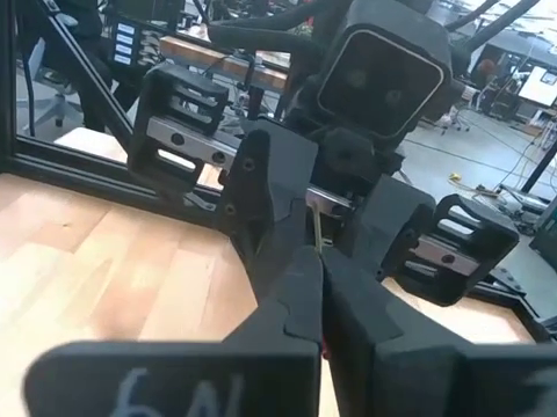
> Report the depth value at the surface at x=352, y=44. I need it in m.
About 0.16 metres
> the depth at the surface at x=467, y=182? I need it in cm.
About 412 centimetres
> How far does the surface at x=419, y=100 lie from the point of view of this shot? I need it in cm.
About 17 centimetres
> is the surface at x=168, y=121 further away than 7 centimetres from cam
Yes
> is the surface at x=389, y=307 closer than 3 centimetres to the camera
No
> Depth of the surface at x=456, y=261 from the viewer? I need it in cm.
About 19 centimetres
